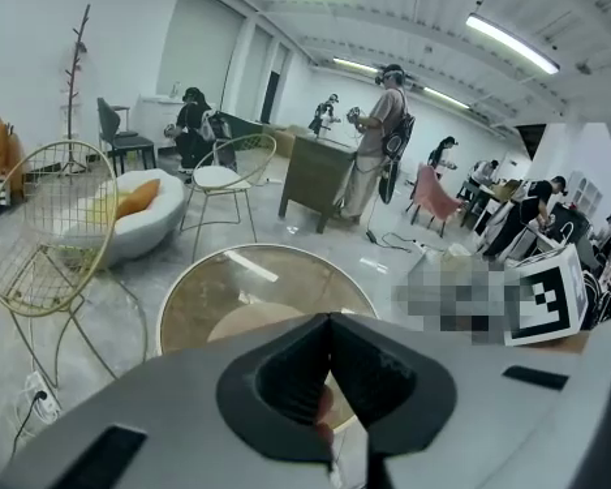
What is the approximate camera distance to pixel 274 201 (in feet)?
6.696

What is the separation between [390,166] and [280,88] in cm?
433.2

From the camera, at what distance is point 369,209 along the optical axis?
2.594m

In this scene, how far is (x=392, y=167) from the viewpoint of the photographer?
1603mm

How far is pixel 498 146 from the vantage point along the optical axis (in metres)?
3.440

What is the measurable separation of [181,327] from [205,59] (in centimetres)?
395.7

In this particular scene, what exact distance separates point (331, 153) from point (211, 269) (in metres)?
1.204

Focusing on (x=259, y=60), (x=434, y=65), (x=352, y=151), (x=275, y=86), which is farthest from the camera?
(x=275, y=86)

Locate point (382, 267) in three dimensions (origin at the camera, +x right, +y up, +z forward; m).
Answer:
(0.631, -0.204, 1.566)

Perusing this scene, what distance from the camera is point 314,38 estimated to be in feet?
10.659

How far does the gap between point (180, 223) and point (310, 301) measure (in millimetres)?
1198

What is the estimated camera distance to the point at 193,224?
1401 millimetres

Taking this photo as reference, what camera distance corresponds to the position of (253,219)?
167.0 centimetres

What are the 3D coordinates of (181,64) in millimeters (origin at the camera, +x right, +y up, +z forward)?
(-1970, 2635, 2027)

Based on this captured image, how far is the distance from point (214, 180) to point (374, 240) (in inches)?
58.78

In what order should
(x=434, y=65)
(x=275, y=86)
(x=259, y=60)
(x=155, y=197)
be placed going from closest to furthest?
(x=155, y=197) → (x=434, y=65) → (x=259, y=60) → (x=275, y=86)

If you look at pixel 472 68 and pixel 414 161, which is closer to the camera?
pixel 472 68

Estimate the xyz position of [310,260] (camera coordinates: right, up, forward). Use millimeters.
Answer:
(19, -61, 766)

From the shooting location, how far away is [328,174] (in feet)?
4.873

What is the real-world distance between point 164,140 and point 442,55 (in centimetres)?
471.9

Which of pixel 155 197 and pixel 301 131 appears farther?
pixel 301 131

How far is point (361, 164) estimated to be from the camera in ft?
5.460

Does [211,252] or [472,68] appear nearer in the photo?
[211,252]
